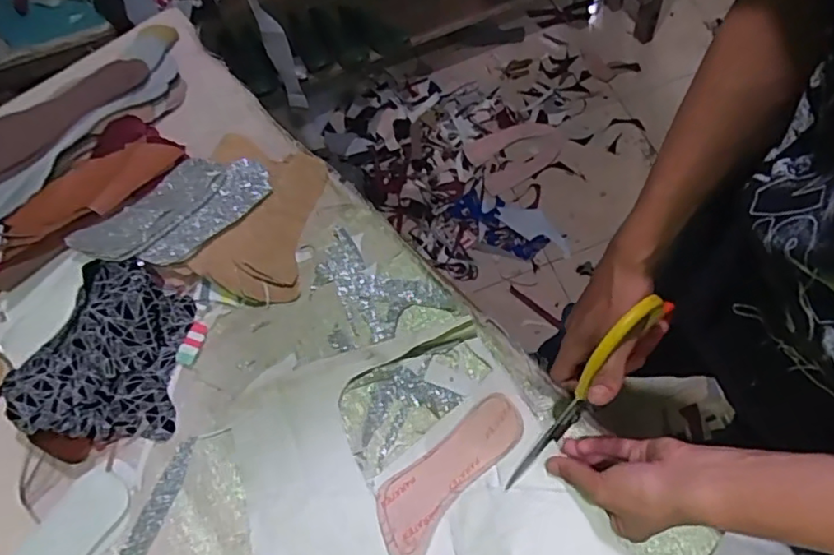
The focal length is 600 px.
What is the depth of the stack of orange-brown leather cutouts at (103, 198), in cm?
71.5
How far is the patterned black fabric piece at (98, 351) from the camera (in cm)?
61.2
